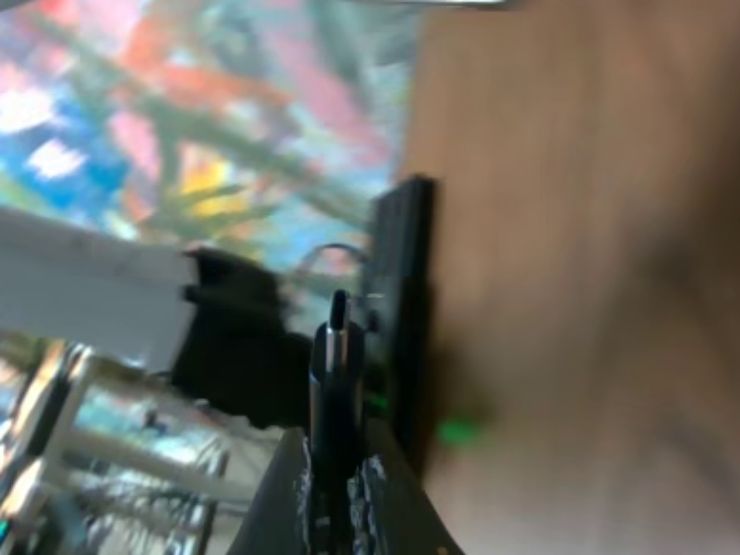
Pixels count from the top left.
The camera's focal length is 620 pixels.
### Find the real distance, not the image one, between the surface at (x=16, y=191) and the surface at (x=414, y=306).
1204mm

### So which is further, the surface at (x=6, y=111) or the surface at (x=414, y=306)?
The surface at (x=6, y=111)

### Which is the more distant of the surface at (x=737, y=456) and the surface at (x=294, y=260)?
The surface at (x=294, y=260)

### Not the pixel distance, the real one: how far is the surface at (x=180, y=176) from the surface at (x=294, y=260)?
320mm

